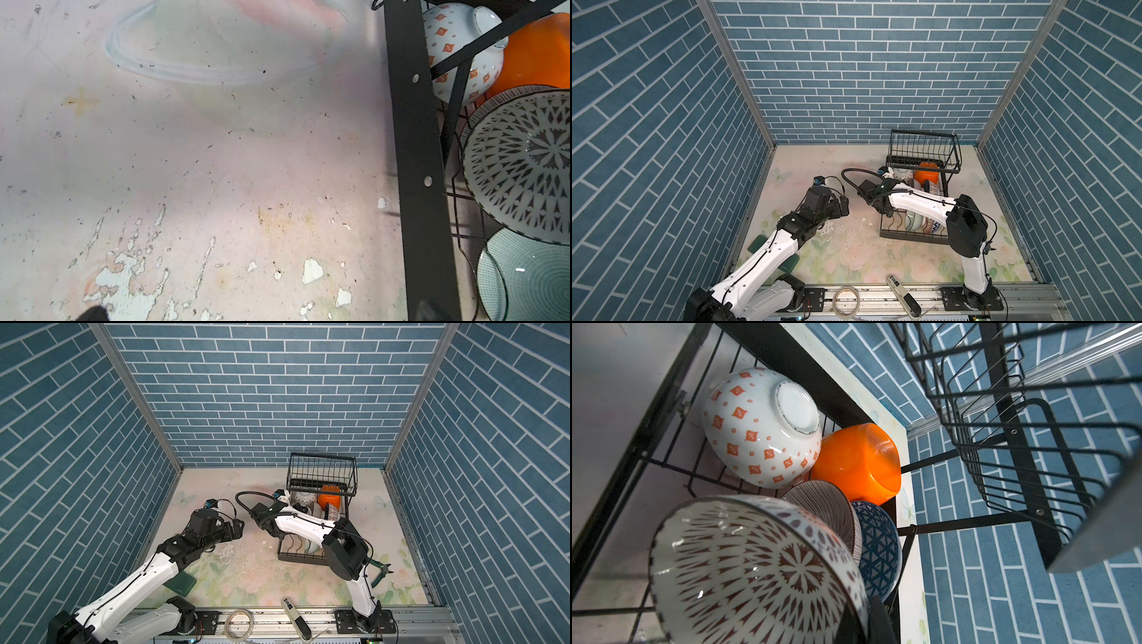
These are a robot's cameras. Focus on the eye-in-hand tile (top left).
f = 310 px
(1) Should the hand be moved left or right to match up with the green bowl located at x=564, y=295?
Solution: Right
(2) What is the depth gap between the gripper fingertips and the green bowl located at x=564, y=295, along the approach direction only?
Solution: 0.130 m
